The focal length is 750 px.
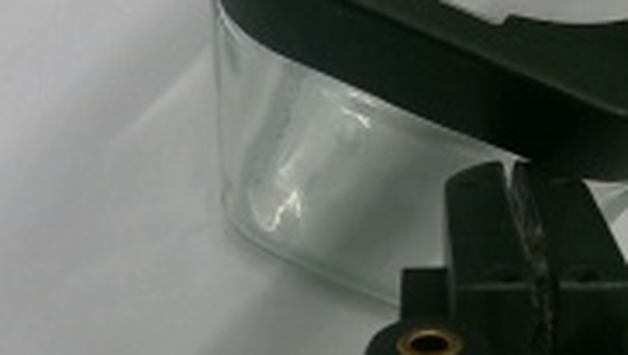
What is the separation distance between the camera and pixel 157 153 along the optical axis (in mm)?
173

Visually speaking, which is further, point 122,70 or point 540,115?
point 122,70

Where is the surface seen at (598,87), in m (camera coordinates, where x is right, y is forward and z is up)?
(0.035, 0.088, 0.011)

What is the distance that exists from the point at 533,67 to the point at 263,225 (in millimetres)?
82

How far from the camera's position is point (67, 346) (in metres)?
0.150

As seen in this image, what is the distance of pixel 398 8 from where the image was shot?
0.090 m

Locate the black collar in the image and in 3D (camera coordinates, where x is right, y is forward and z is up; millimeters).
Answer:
[484, 46], at (21, 89, 16)

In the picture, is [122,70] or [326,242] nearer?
[326,242]

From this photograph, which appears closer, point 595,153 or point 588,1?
point 595,153

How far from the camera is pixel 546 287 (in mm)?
80

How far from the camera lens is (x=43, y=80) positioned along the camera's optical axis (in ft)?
0.590

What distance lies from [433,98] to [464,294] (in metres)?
0.028

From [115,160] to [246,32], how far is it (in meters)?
0.078

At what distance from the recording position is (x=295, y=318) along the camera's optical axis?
156 mm

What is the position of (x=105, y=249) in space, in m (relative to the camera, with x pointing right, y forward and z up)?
(-0.041, 0.160, -0.015)

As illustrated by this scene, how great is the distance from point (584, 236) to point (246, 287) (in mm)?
89

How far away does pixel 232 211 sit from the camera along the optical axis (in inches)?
6.38

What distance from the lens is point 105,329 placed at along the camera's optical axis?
152mm
